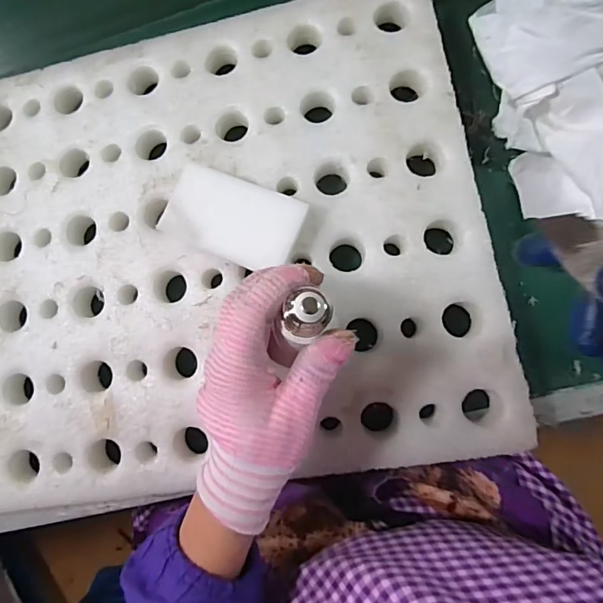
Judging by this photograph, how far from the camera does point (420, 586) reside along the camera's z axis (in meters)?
0.28

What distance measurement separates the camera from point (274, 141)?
1.206 ft

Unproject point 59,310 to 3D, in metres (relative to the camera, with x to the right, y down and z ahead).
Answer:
(-0.202, 0.008, 0.359)

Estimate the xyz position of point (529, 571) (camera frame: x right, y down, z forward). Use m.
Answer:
(0.122, 0.148, 0.290)

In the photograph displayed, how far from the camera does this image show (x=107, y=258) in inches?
14.26

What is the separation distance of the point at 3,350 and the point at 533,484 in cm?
44.9

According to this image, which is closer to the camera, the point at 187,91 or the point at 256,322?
the point at 256,322

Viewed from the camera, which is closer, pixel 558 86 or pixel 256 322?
pixel 256 322

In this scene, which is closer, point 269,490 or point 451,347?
point 269,490

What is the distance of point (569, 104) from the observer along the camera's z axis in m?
0.37

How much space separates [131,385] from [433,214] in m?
0.26

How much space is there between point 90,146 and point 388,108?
0.25m

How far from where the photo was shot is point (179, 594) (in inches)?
10.65

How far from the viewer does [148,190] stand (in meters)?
0.36

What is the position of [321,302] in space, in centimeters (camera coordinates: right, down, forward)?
(0.8, 0.0, 24.5)

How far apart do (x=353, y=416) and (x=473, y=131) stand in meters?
0.25

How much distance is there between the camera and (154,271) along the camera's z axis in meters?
0.36

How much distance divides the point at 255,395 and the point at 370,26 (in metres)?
0.31

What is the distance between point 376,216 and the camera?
360 millimetres

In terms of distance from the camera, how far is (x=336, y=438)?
1.153 ft

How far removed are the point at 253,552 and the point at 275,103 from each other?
332mm
